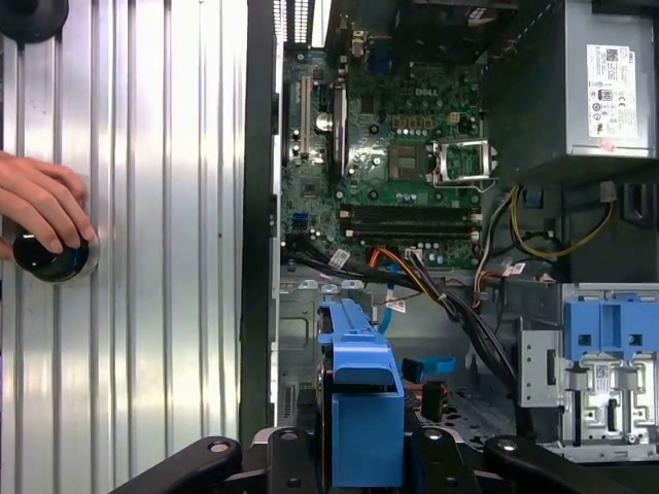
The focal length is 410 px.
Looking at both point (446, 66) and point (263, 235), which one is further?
point (446, 66)

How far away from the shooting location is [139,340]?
1.488 feet

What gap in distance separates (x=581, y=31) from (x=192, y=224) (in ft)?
1.359

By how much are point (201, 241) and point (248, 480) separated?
39.0 cm

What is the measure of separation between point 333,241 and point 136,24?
33.7 cm

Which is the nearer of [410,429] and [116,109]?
[410,429]

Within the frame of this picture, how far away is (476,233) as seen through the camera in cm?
46.1

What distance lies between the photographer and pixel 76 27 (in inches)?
18.08

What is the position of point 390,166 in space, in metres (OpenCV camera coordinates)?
(0.072, -0.096, 0.460)

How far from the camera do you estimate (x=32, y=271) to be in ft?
1.301

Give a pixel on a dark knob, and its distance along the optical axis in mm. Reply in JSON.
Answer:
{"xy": [50, 258], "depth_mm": 397}

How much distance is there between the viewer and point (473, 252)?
461mm

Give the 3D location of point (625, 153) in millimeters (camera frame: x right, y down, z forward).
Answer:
(247, -81, 334)

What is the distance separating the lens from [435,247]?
452mm

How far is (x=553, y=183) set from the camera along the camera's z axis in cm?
45.0

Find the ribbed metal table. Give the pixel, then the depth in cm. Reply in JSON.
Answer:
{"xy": [155, 258], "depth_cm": 45.8}

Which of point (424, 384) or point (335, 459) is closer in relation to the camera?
point (335, 459)

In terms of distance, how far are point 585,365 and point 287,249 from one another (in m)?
0.280

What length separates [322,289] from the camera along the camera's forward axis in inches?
12.39
